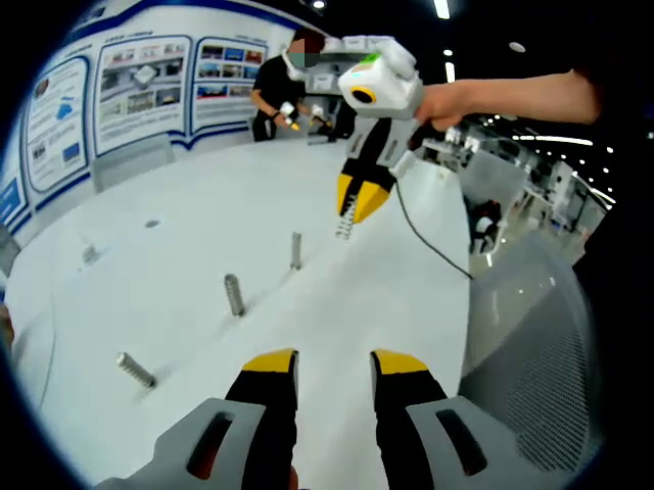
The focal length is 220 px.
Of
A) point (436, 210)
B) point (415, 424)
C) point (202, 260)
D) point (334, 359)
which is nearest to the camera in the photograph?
point (415, 424)

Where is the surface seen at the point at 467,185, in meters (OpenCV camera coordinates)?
(0.848, -0.404, 1.113)

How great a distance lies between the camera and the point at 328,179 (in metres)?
0.669

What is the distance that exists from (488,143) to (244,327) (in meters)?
6.402

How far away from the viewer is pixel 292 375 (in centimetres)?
8.5

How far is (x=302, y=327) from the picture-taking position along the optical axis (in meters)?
0.233

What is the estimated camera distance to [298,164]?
0.784 m

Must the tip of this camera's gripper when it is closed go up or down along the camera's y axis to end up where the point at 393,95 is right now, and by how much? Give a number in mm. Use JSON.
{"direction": "up", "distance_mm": 203}

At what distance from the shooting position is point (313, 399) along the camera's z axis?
6.53 inches

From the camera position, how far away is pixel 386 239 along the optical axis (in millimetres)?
410

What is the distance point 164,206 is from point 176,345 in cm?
40.3

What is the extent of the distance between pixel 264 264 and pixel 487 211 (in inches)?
41.86

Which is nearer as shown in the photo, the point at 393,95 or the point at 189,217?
the point at 393,95

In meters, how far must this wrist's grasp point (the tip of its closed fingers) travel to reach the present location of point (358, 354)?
0.113

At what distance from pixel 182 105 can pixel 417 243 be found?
2.269 meters

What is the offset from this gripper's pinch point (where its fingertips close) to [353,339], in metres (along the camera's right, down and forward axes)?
(0.021, 0.041, 0.111)

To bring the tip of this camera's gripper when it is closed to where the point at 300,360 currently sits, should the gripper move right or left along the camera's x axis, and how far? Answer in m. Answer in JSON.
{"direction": "left", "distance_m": 0.034}

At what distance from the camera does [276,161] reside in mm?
800

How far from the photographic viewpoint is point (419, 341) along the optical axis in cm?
23.1

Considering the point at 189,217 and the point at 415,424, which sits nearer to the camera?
the point at 415,424

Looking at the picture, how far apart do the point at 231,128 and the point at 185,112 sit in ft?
2.076

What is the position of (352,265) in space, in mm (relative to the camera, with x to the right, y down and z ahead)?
(32, 24, 332)

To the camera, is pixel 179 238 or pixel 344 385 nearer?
pixel 344 385

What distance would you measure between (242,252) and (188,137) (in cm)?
212.5

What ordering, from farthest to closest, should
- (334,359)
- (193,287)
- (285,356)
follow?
(193,287), (334,359), (285,356)

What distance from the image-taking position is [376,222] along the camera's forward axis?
46.7 cm

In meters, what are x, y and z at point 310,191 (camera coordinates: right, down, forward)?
(-0.055, -0.157, 0.562)
